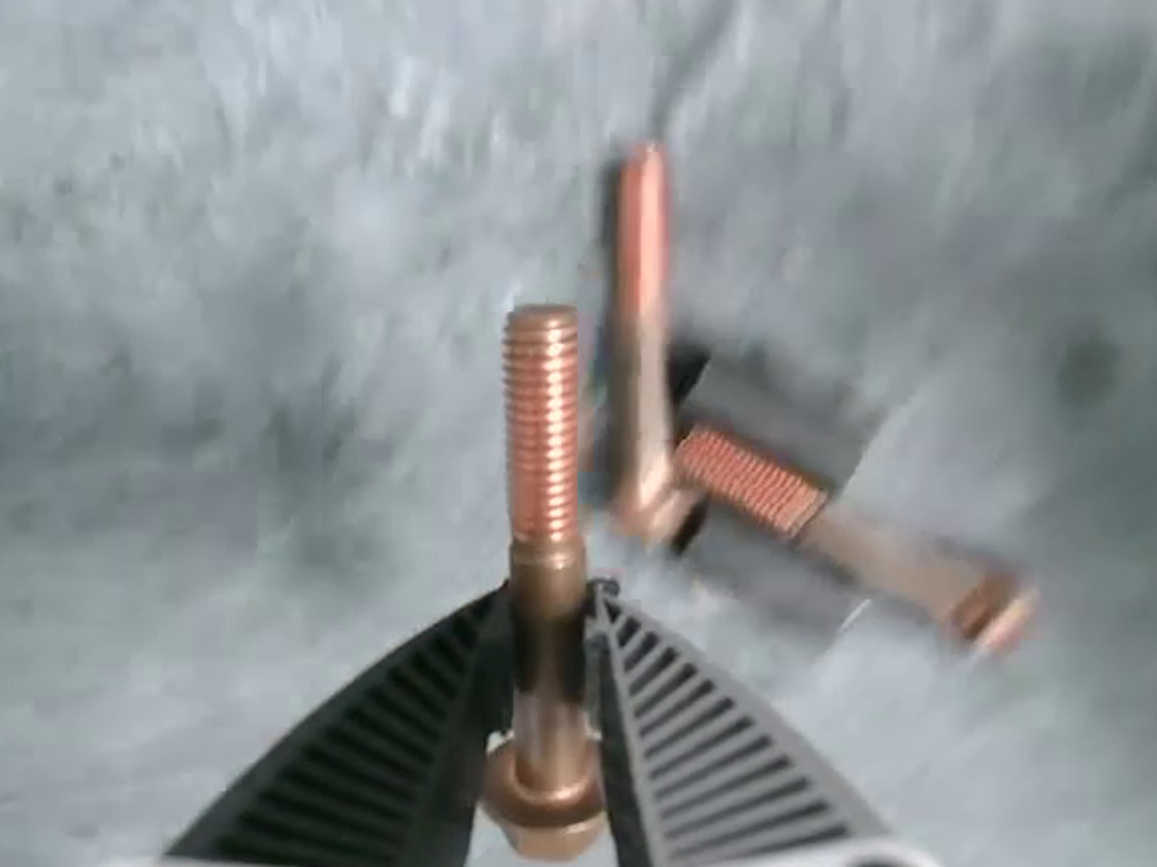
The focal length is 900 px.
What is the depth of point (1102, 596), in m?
0.18
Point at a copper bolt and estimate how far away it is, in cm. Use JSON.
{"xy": [544, 800], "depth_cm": 12.0}
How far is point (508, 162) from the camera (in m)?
0.17
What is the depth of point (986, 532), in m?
0.18
